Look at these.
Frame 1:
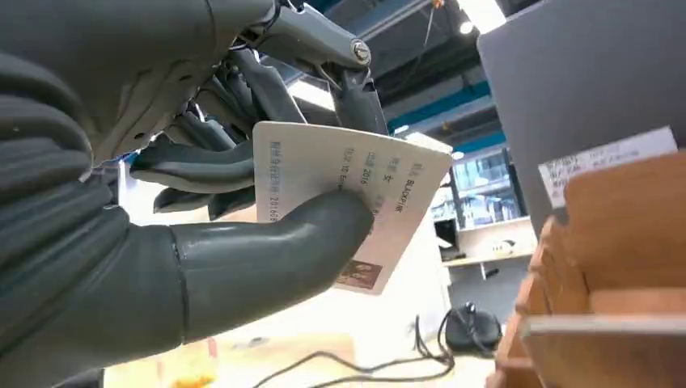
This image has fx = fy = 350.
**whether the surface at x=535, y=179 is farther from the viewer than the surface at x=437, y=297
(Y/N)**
N

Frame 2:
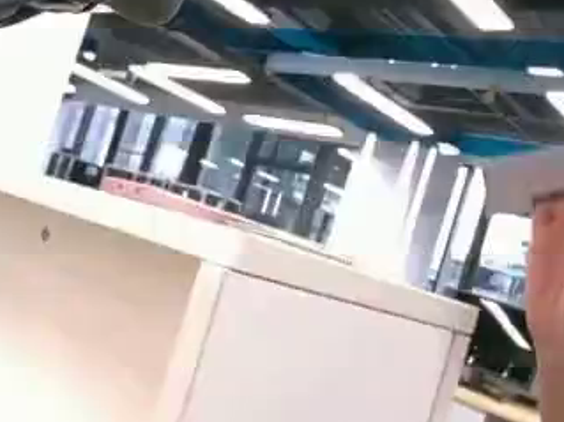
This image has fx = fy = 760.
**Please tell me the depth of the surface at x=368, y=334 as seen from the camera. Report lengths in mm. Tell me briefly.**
387 mm, roughly.

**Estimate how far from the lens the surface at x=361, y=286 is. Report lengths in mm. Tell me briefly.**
Estimated at 375 mm.

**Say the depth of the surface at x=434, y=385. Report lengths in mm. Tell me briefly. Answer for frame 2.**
Approximately 436 mm.

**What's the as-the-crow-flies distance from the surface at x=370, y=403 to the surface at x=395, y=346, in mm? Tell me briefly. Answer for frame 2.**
Close to 32 mm.

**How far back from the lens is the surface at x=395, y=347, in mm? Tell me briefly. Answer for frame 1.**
Roughly 365 mm from the viewpoint.

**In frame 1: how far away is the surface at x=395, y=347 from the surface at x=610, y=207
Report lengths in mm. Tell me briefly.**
It's about 264 mm.

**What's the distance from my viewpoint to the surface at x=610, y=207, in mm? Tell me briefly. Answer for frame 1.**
About 165 mm from the camera.

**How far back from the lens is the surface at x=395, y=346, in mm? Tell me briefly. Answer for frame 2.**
The camera is 403 mm from the surface at x=395, y=346.

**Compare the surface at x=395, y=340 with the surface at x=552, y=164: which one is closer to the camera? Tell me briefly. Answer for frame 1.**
That's the surface at x=552, y=164.

